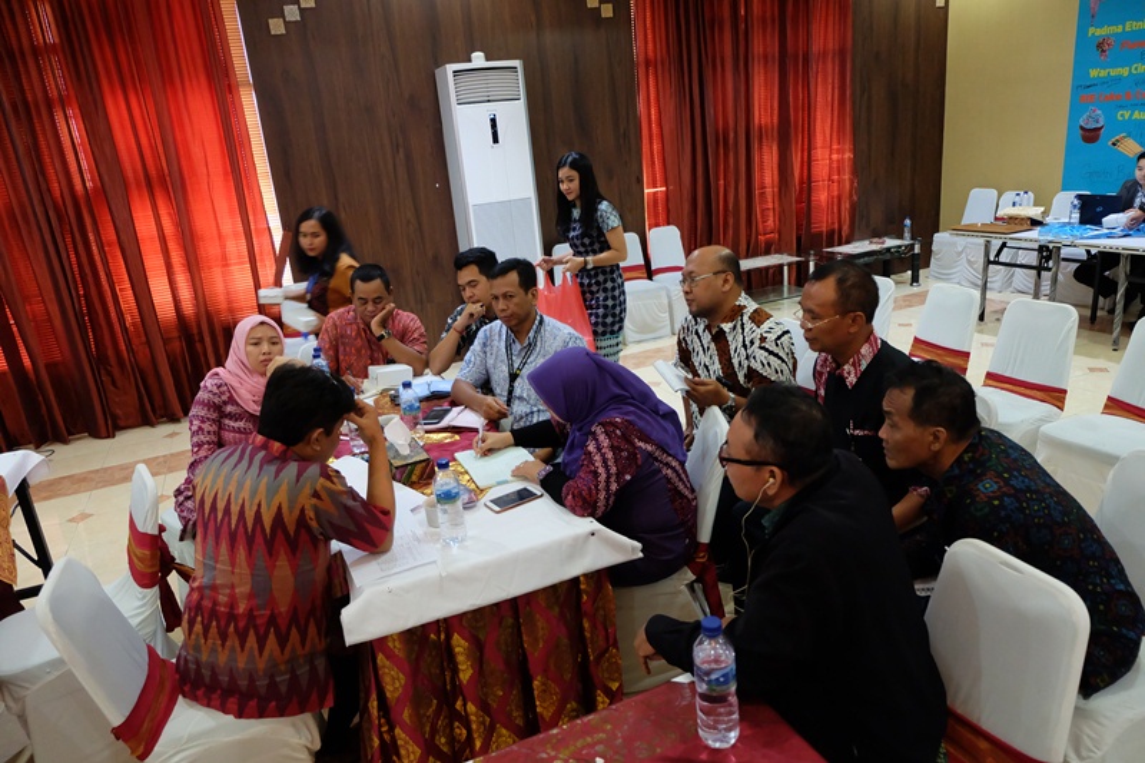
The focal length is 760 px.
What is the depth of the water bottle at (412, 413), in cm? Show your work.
Edge pixels: (408, 380), (413, 435)
Real size ≈ 19.8 cm
Apparent size = √((413 - 408)² + (435 - 380)²) = 55 px
Distance = focal length × real size / apparent size = 760 × 19.8 / 55 = 273.6 cm
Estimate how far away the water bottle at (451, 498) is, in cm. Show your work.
Edge pixels: (444, 458), (453, 548)
Real size ≈ 23.4 cm
Apparent size = √((453 - 444)² + (548 - 458)²) = 90 px
Distance = focal length × real size / apparent size = 760 × 23.4 / 90 = 197.6 cm
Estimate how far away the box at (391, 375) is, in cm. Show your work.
Edge pixels: (364, 382), (413, 377)
Real size ≈ 23.0 cm
Apparent size = √((413 - 364)² + (382 - 377)²) = 49 px
Distance = focal length × real size / apparent size = 760 × 23.0 / 49 = 356.7 cm
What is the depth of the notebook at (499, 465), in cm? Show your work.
Edge pixels: (459, 463), (533, 457)
Real size ≈ 23.3 cm
Apparent size = √((533 - 459)² + (463 - 457)²) = 74 px
Distance = focal length × real size / apparent size = 760 × 23.3 / 74 = 239.3 cm
